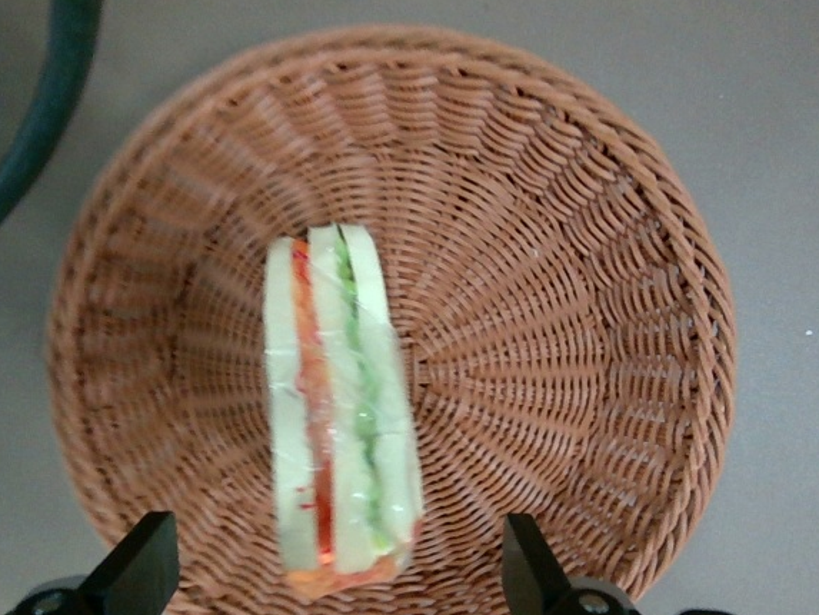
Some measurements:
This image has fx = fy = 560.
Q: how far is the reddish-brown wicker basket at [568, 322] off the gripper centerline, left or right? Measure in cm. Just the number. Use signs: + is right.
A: 10.1
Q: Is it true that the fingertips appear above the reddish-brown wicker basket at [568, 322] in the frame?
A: no
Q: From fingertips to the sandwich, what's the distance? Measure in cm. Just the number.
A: 4.0
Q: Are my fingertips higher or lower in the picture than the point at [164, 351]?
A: lower
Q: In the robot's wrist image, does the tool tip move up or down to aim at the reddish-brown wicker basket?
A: up
